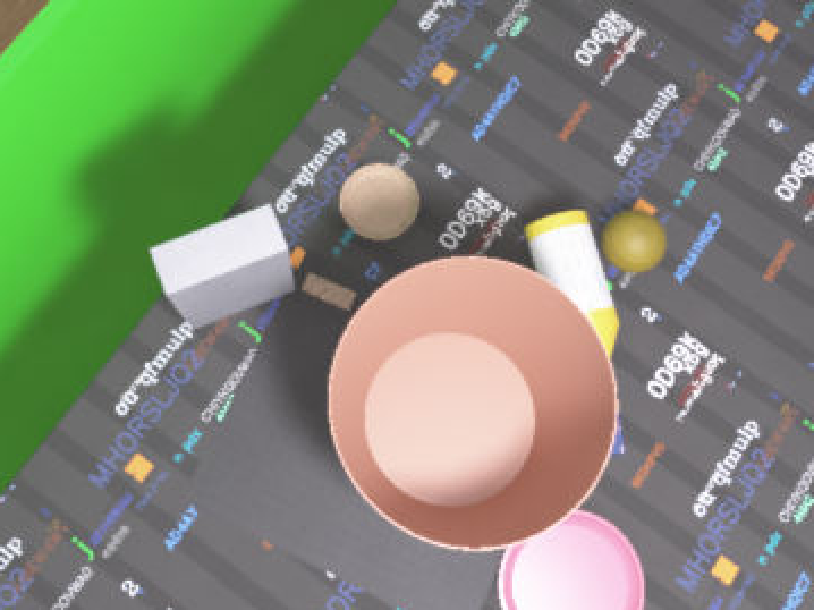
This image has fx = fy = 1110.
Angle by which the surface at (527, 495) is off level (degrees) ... 77 degrees
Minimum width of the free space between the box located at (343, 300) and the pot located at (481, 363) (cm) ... 5.8 cm
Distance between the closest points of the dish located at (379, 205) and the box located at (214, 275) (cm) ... 7.5 cm
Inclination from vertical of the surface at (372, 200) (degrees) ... 90 degrees
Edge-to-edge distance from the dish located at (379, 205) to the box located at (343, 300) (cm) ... 5.8 cm
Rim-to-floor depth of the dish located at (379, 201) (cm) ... 1.2 cm
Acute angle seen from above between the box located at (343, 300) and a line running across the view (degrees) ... 22 degrees
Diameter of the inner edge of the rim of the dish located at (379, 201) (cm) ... 8.1 cm
